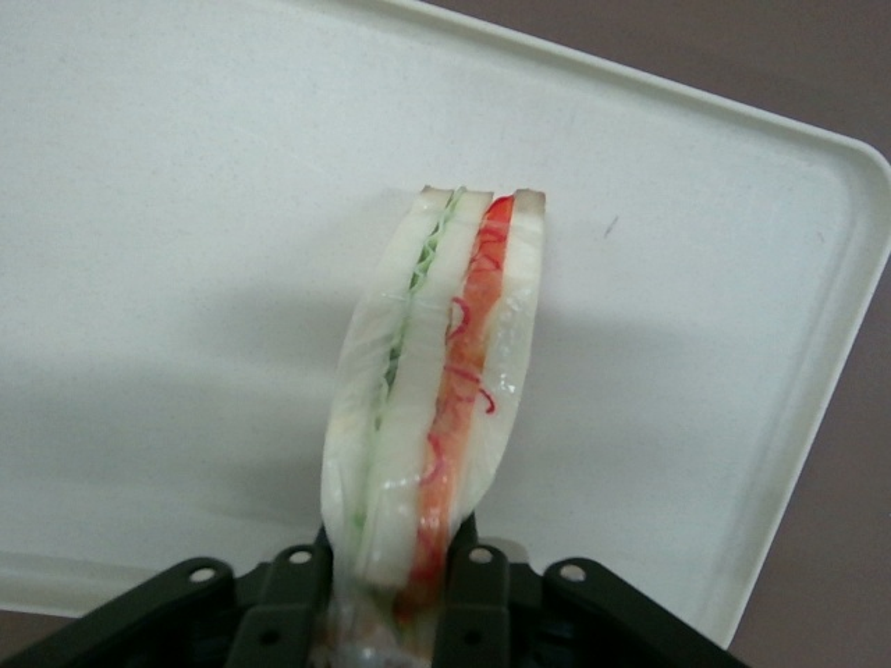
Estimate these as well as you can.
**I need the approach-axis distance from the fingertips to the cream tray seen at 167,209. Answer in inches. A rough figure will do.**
2 in

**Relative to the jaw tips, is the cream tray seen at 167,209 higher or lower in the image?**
higher

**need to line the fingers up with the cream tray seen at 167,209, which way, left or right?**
left

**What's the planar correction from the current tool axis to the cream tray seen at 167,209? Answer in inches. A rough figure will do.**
left 4 in, up 4 in

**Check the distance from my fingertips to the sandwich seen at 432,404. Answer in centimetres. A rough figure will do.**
5 cm

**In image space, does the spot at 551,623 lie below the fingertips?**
yes

